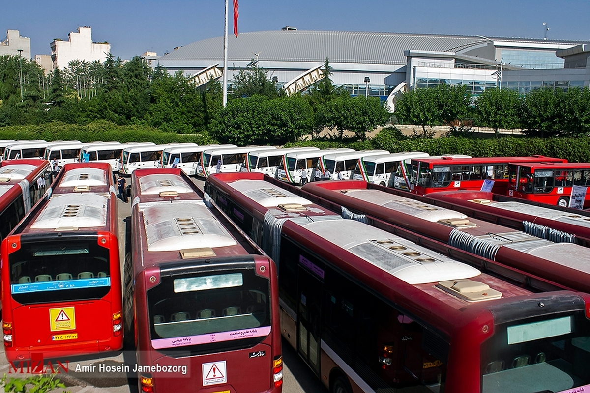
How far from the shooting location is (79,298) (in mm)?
7105

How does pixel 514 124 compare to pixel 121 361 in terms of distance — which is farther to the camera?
pixel 514 124

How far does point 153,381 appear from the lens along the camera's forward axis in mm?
5277

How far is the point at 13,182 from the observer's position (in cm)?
1312

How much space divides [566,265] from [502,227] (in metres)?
2.62

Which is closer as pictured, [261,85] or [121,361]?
[121,361]

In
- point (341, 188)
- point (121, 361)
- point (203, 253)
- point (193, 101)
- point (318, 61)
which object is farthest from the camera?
point (318, 61)

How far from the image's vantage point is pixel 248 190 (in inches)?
447

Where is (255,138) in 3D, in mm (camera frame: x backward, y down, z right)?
(-39781, -4719, -3233)

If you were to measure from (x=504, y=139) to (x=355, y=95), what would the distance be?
115ft

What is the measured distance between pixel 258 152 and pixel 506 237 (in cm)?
2263

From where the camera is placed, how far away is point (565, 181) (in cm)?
1969

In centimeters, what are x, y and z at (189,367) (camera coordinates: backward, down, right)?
(-536, 188, -116)

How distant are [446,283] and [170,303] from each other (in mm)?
2964

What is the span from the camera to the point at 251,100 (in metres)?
40.2

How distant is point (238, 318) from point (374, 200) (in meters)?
5.65

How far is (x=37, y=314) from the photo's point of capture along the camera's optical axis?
6.97m

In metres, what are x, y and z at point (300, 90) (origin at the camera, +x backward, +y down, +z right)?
(-58.84, -12.86, 0.62)

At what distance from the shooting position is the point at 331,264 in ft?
20.5

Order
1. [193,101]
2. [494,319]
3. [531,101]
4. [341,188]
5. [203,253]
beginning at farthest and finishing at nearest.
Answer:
[193,101] → [531,101] → [341,188] → [203,253] → [494,319]

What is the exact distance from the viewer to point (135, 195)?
11.1m

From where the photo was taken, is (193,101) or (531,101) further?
(193,101)

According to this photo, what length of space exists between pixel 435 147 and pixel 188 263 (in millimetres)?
28631
